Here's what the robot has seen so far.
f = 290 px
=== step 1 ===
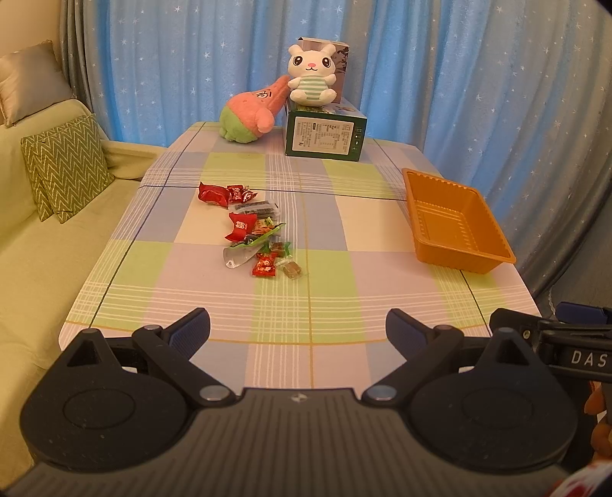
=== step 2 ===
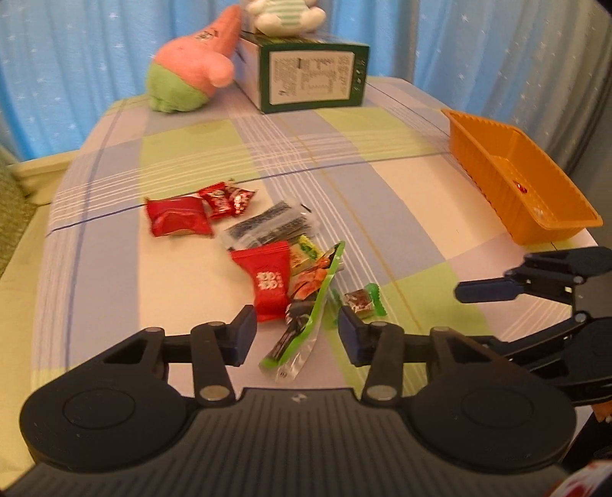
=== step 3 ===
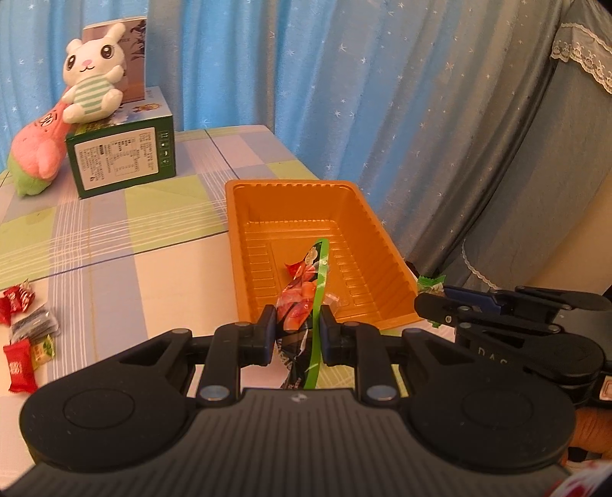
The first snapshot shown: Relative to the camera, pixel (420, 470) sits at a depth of 35 mm.
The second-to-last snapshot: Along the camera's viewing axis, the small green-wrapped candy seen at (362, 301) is 217 mm out.
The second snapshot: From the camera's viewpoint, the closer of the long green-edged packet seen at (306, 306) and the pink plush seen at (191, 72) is the long green-edged packet.
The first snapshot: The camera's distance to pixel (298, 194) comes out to 595 mm.
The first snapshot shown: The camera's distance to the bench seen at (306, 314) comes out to 378 mm.
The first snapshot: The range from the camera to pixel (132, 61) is 972 mm.
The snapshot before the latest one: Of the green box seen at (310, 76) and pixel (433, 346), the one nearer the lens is pixel (433, 346).
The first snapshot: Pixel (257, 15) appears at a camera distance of 804 mm.
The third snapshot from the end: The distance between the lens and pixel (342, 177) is 676 mm.
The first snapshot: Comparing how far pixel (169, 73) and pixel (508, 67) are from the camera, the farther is pixel (169, 73).
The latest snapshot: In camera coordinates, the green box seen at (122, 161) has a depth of 428 mm.
